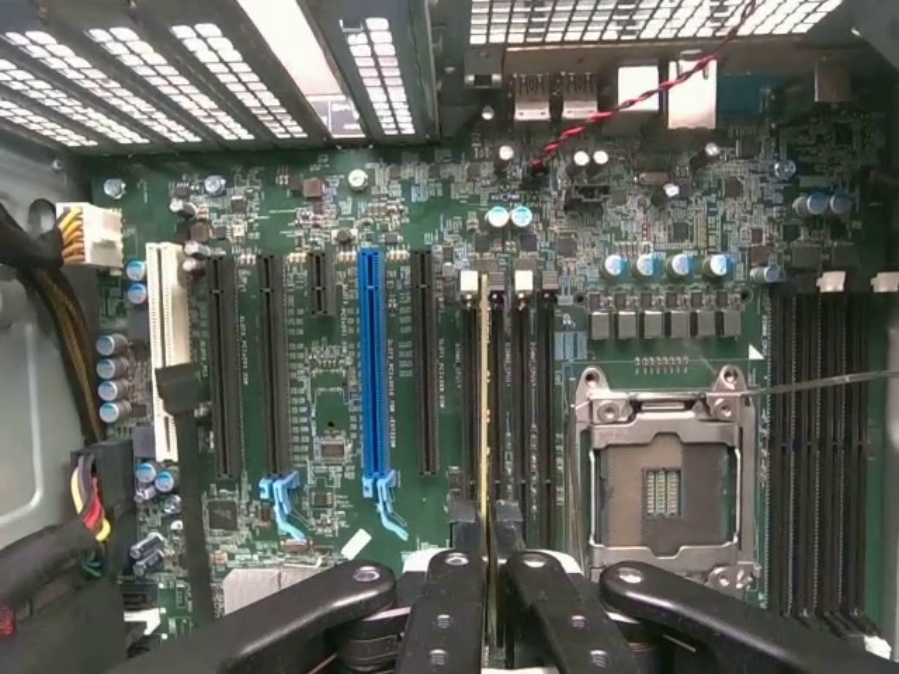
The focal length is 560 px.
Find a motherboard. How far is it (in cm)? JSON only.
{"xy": [423, 330], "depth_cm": 21.5}
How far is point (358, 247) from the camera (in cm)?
22.2
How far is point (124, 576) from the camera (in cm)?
23.1
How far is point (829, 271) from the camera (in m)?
0.20
